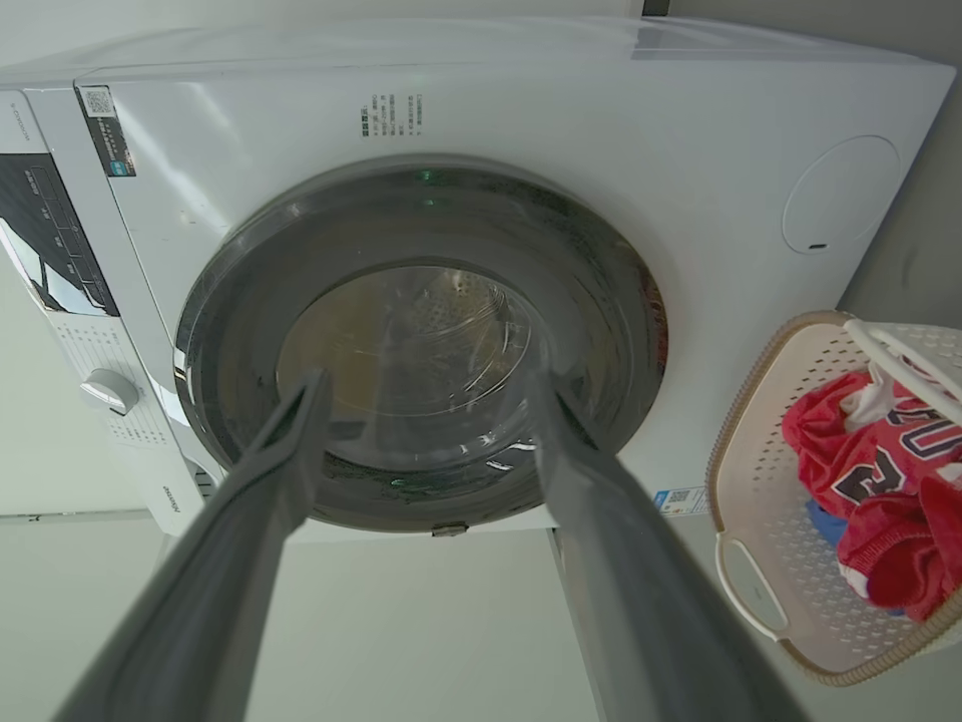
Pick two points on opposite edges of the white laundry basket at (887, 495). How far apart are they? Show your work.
Physical size: about 24.8 cm
Endpoints: (887, 324), (887, 669)
Apparent size = 669 - 324 = 345 px
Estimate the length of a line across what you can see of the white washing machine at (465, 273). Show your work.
Physical size: about 80.0 cm
Endpoints: (32, 295), (862, 254)
Apparent size = sqrt((862 - 32)^2 + (295 - 254)^2) = 831 px
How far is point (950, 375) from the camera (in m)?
0.310
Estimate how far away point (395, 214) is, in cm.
37.5
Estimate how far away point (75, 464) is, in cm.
138.0
